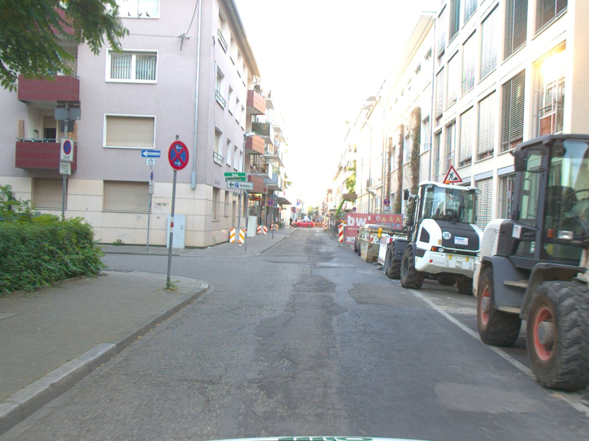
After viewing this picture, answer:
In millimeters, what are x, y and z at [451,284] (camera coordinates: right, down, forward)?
(4299, 1680, 16290)

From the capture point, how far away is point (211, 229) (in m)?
27.9

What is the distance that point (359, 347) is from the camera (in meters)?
7.81

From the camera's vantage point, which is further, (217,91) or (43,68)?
(217,91)

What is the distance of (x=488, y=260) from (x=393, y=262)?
7.49 m

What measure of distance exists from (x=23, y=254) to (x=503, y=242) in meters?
7.54

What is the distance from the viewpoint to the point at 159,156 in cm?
2413

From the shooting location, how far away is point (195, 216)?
26.3m

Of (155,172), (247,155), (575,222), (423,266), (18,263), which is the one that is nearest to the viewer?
(575,222)

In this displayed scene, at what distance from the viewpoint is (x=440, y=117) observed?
33.0m

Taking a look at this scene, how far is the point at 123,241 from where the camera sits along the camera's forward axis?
26.4 metres

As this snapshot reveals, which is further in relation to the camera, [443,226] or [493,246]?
[443,226]

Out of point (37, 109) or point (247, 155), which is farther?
point (247, 155)

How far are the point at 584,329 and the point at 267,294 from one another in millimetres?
8590

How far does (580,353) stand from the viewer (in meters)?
5.42

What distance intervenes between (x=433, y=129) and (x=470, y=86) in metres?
7.37

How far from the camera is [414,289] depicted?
1417 centimetres

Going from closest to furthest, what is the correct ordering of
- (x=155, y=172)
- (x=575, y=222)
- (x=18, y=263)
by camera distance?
(x=575, y=222), (x=18, y=263), (x=155, y=172)

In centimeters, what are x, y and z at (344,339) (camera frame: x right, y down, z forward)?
(70, 159, 832)

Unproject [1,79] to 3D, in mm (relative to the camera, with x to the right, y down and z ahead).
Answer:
(-5381, -2464, 10906)

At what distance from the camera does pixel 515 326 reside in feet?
24.8

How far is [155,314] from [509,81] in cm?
1622

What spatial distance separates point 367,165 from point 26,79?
65659mm
